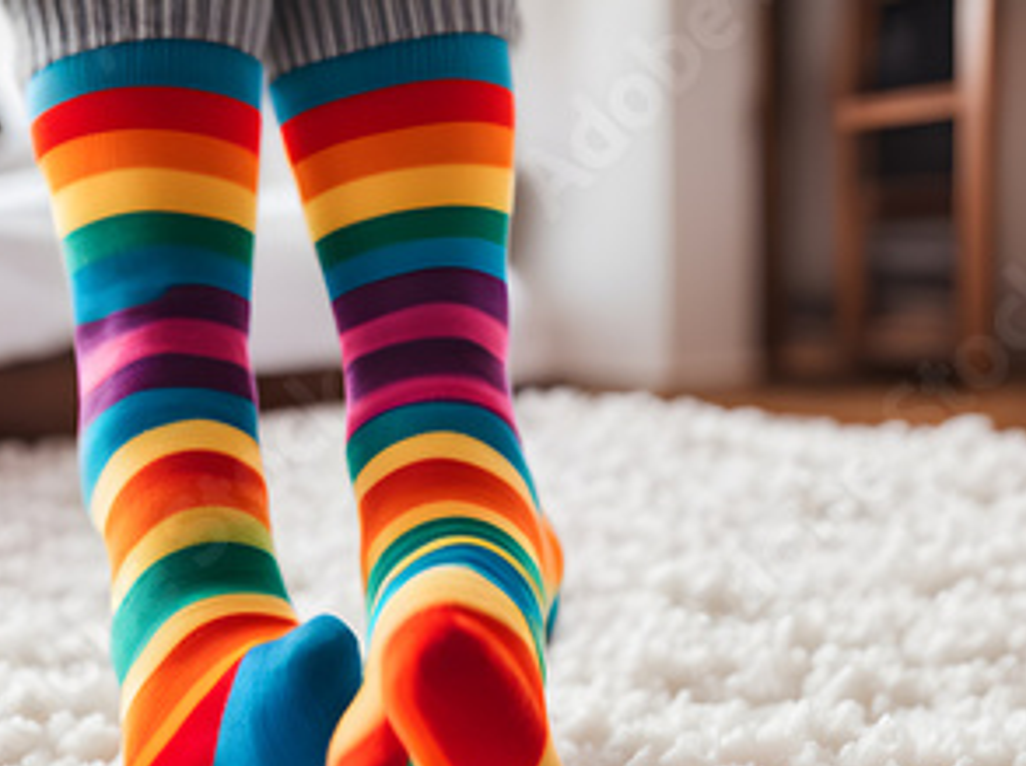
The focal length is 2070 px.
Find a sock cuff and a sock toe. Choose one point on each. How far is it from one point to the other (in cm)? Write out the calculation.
Sock cuff: at (148, 71), depth ~ 95.8 cm
Sock toe: at (281, 729), depth ~ 82.7 cm
Difference across the image ~ 29.6 cm
Depth difference = 95.8 - 82.7 = 13.1 cm
Distance = sqrt(difference across the image**2 + depth difference**2) = sqrt(29.6**2 + 13.1**2) = 32.4 cm
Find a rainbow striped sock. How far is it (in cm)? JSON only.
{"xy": [435, 477], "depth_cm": 91.6}
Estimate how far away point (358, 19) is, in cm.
100.8
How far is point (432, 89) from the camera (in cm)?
99.3
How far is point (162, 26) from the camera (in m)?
0.957
